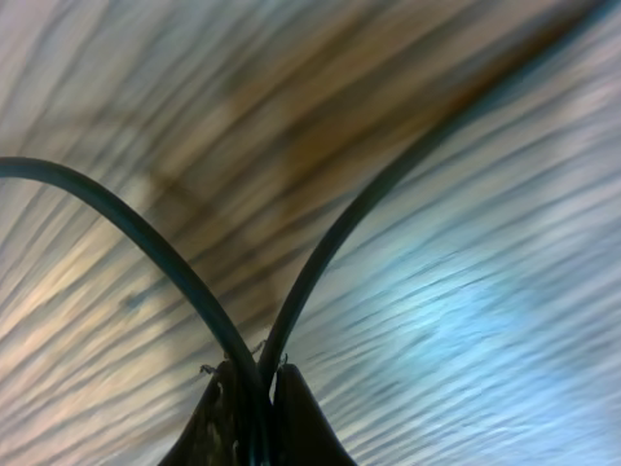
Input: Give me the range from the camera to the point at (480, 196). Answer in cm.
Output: Approx. 9.2 cm
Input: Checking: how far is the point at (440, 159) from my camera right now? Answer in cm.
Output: Approx. 8.9 cm
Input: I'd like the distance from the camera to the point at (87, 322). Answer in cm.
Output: Approx. 11.2 cm
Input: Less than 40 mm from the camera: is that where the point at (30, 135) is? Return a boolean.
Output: False
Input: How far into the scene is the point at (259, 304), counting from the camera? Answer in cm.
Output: Approx. 10.6 cm
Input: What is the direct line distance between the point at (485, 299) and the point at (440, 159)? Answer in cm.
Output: Approx. 3.6 cm
